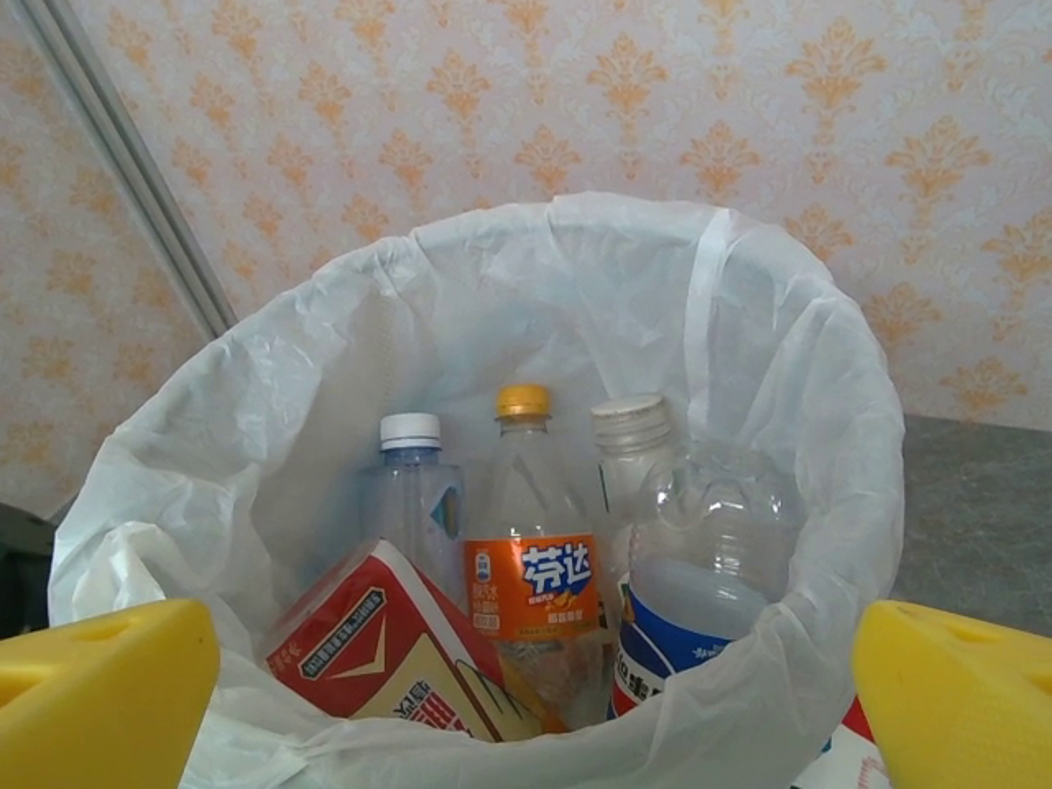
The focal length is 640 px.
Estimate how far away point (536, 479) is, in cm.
35.3
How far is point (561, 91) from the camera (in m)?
0.500
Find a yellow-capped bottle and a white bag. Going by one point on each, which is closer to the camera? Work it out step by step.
Yellow-capped bottle: at (531, 562), depth ≈ 32.2 cm
White bag: at (217, 500), depth ≈ 22.1 cm
Comparison: 22.1 < 32.2
Closer to the camera: white bag
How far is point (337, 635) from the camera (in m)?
0.229
